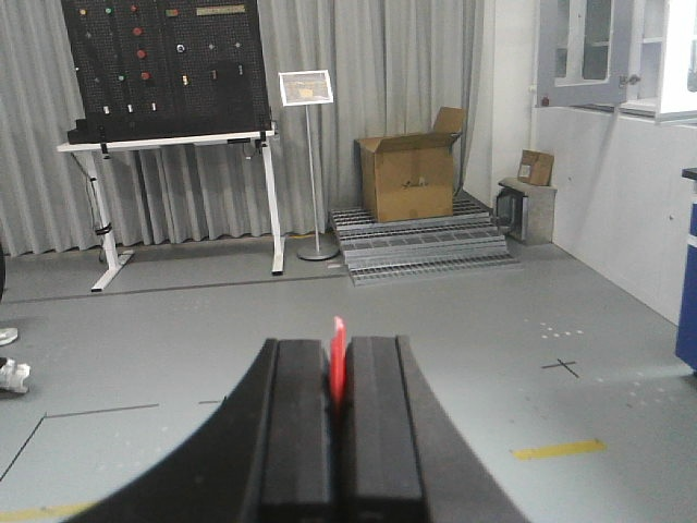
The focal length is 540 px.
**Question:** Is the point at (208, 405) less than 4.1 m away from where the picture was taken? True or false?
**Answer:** true

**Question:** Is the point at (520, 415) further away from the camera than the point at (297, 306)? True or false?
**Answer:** false

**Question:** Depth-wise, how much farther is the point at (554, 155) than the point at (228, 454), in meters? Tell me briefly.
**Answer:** The gap is 3.11 m.

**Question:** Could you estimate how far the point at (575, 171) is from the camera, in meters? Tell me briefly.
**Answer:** The camera is 2.97 m from the point at (575, 171).

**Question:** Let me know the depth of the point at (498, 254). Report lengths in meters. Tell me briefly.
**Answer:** Roughly 3.10 m from the viewpoint.

